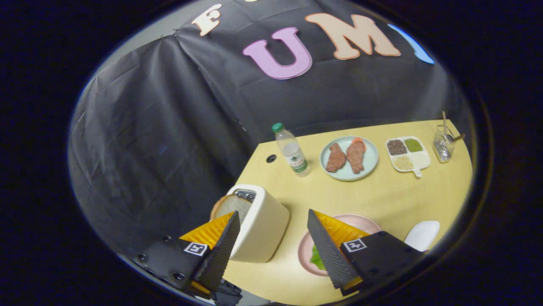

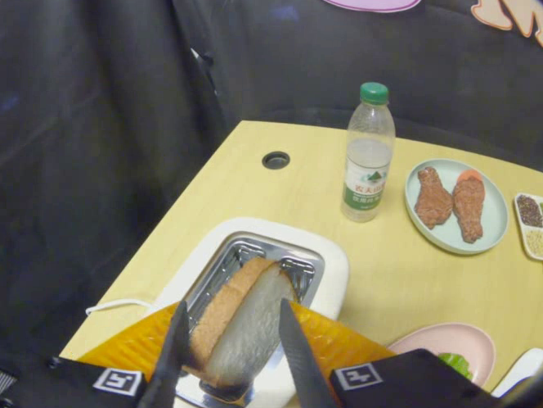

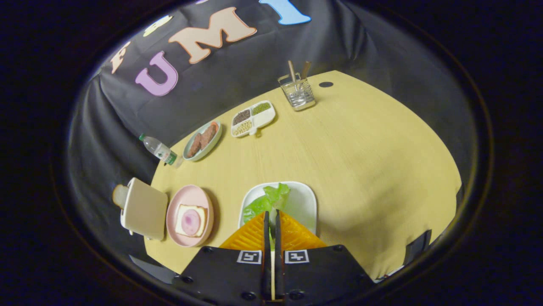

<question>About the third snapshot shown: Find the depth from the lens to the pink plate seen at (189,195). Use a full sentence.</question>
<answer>The range from the camera to the pink plate seen at (189,195) is 35.0 cm.</answer>
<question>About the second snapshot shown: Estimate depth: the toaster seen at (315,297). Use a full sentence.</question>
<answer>The z-distance from the camera to the toaster seen at (315,297) is 17.3 cm.</answer>
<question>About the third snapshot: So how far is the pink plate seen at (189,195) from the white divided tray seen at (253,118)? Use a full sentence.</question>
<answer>A straight line from the pink plate seen at (189,195) to the white divided tray seen at (253,118) would be 35.1 cm long.</answer>
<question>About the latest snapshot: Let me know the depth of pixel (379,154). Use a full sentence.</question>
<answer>The distance between the camera and pixel (379,154) comes out to 22.3 cm.</answer>
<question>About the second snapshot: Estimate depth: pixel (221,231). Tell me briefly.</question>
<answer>The camera is separated from pixel (221,231) by 22.9 cm.</answer>
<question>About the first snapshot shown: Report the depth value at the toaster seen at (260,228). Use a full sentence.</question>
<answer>Relative to the camera, the toaster seen at (260,228) sits at a depth of 26.7 cm.</answer>
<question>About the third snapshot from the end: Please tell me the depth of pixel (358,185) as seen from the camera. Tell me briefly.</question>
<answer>The range from the camera to pixel (358,185) is 37.5 cm.</answer>
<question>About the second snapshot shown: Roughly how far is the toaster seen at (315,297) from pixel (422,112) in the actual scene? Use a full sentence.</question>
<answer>The actual distance between the toaster seen at (315,297) and pixel (422,112) is close to 66.1 cm.</answer>
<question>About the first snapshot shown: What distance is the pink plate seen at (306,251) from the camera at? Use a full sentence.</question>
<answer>The camera sees the pink plate seen at (306,251) at a depth of 27.4 cm.</answer>
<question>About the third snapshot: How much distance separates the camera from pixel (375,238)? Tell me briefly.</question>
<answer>Looking through the camera, pixel (375,238) is about 13.4 cm away.</answer>
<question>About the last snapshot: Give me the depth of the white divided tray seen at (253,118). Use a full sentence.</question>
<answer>The white divided tray seen at (253,118) has a depth from the camera of 45.3 cm.</answer>
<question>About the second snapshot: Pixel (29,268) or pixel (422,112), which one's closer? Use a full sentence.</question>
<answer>Of pixel (422,112) and pixel (29,268), the lower depth value goes to pixel (29,268).</answer>
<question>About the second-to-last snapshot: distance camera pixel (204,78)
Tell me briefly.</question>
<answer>The camera sees pixel (204,78) at a depth of 67.1 cm.</answer>
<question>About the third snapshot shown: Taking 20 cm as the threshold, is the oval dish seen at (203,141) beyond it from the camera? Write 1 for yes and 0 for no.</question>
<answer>1</answer>
